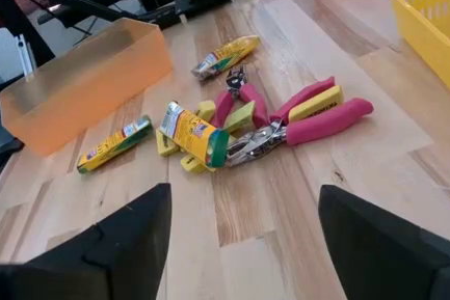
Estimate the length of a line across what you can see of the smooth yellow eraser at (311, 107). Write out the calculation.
Real size ≈ 5.3 cm
Opposite edges: (289, 119), (342, 92)
Size in pixels = √((342 − 289)² + (119 − 92)²) = 59 px
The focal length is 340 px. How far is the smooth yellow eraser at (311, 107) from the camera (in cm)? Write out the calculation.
Depth = focal length × real size ÷ size in pixels = 340 × 5.3 ÷ 59 = 30.5 cm
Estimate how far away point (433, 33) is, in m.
0.260
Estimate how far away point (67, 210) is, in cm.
35.2
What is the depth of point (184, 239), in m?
0.268
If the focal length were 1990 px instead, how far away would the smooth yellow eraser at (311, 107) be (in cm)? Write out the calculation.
Depth = focal length × real size ÷ size in pixels = 1990 × 5.3 ÷ 59 = 178.8 cm
